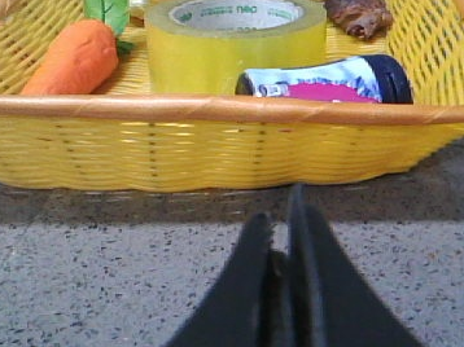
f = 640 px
**If the tape got shoved toward the dark-capped bottle @ [329, 82], would it move to the right from the camera's view?**
yes

**To switch this shot from landscape to portrait, suppose you rotate it a quarter turn to the left, counterclockwise. Would the dark-capped bottle @ [329, 82] then sit above or below the tape?**
above

**To approach the carrot from its side facing away from the gripper, should you come in from the right or left, in the camera's view?**
left

**Judging by the camera image, is 'the gripper is not to the right of the carrot' true or false?**
false

